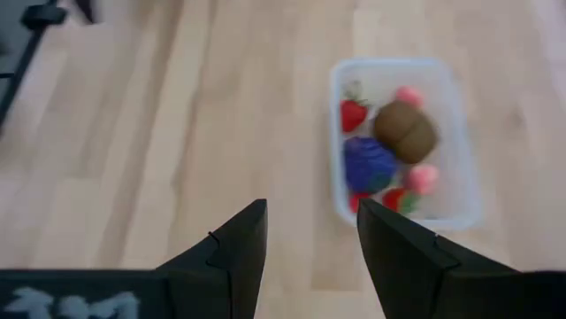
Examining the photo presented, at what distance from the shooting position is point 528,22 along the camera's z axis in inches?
14.43

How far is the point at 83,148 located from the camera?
324mm

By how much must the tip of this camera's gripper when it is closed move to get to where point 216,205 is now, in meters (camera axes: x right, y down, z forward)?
(-0.081, 0.026, 0.187)

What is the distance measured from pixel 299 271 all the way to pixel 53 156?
0.989 feet

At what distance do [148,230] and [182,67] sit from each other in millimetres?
202

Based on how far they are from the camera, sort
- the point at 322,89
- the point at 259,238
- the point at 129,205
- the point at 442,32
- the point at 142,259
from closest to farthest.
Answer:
the point at 259,238, the point at 142,259, the point at 129,205, the point at 322,89, the point at 442,32

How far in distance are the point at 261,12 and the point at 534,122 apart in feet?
1.171

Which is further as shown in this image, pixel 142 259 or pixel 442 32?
pixel 442 32

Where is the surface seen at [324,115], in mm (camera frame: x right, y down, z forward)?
(46, -53, 329)

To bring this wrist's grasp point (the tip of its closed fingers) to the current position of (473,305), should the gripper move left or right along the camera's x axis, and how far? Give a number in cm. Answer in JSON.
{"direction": "right", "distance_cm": 2.2}

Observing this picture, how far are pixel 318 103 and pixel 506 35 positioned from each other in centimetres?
26.0

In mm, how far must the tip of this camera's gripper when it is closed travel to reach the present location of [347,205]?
163

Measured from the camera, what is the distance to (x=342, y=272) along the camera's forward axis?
0.881 feet

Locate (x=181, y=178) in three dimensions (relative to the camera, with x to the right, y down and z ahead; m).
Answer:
(-0.110, 0.018, 0.307)

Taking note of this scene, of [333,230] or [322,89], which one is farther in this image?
[322,89]

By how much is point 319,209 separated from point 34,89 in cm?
38.1

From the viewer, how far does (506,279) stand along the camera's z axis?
0.043 m

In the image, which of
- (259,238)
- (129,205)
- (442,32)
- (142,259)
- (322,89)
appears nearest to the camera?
(259,238)

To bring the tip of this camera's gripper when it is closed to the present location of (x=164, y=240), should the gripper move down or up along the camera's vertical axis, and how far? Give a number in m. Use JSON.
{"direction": "down", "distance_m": 0.060}

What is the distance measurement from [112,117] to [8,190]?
5.15 inches

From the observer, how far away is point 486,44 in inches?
14.05

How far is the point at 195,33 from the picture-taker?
1.246 ft

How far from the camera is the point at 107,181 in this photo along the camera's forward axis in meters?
0.309

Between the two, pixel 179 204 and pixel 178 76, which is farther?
pixel 178 76

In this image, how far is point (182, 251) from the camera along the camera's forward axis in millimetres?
281

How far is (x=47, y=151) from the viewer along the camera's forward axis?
32.4cm

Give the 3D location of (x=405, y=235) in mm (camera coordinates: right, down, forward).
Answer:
(31, 19, 73)
